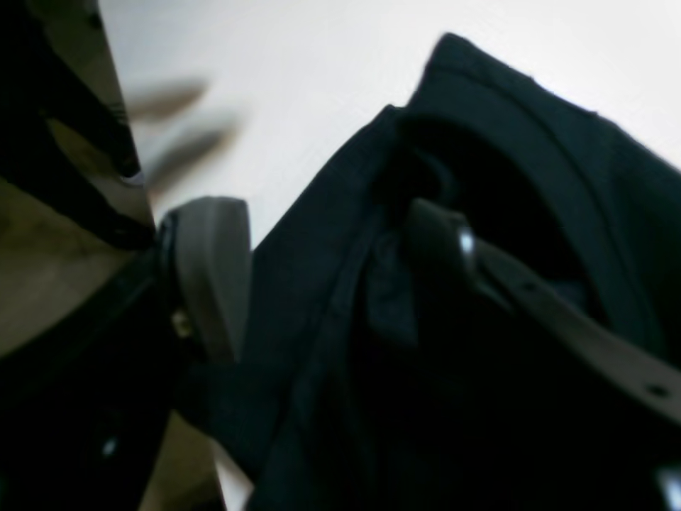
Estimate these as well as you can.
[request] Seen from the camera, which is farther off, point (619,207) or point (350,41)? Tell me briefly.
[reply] It would be point (350,41).
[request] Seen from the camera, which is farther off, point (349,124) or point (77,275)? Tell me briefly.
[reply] It would be point (77,275).
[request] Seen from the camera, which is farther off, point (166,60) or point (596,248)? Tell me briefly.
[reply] It would be point (166,60).
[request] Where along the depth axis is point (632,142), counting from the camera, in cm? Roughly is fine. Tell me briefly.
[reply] Roughly 20 centimetres.
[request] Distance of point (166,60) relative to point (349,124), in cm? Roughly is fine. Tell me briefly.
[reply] About 15 centimetres.
